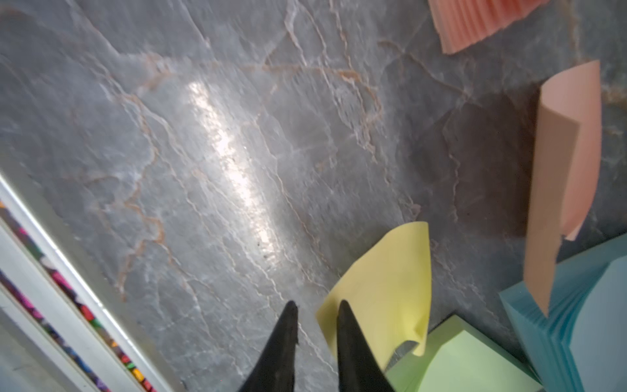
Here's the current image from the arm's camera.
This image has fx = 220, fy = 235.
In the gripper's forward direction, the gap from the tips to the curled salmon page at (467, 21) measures 1.4 inches.
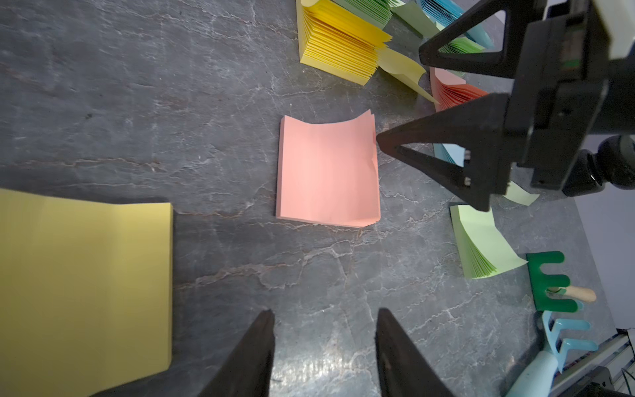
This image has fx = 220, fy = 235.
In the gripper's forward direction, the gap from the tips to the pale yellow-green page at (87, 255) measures 0.7 inches.
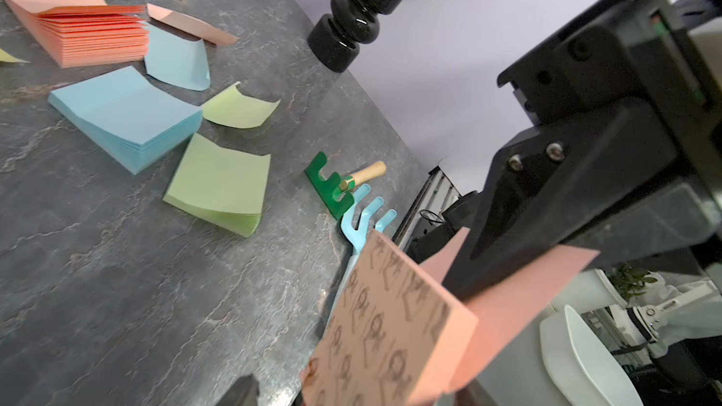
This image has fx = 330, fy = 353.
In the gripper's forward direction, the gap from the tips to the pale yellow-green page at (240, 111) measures 12.4 inches.
